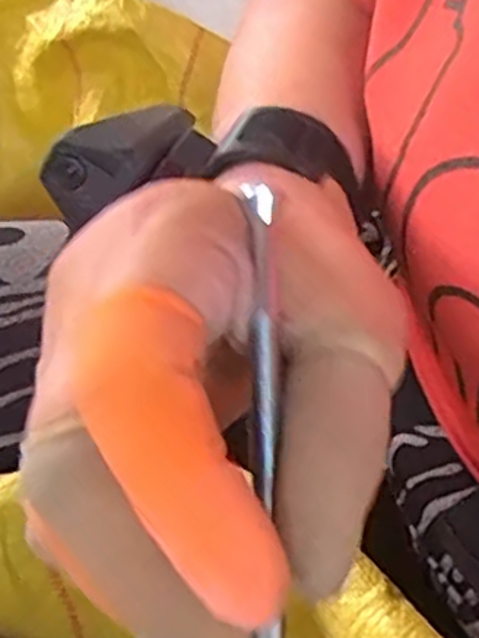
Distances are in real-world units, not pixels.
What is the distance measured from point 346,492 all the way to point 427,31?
0.489ft

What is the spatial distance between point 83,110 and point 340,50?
287 mm

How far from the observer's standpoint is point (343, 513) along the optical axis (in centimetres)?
16.6

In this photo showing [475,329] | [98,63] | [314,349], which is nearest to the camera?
[314,349]

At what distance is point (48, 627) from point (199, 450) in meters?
0.259

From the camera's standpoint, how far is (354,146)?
0.282 meters

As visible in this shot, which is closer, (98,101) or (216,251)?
(216,251)

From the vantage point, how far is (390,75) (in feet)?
0.860

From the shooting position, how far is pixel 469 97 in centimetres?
22.7

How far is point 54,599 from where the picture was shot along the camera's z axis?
36.5 centimetres

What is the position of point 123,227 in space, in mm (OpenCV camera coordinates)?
(-24, -19, 173)

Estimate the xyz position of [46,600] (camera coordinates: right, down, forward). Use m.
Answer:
(-0.082, 0.118, 0.362)

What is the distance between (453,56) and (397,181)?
4.1cm

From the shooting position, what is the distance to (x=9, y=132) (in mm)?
571

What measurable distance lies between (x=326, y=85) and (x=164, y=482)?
0.192 metres

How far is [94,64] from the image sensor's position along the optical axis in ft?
1.743

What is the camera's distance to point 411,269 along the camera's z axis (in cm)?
25.9

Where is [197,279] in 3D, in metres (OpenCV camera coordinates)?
(-0.008, -0.008, 0.161)

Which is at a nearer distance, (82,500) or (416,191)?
(82,500)

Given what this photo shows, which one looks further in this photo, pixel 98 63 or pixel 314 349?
pixel 98 63

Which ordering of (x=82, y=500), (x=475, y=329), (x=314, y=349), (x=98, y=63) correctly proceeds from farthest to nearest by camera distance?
1. (x=98, y=63)
2. (x=475, y=329)
3. (x=314, y=349)
4. (x=82, y=500)

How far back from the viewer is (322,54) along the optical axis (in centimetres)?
30.5

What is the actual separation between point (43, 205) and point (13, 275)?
243mm
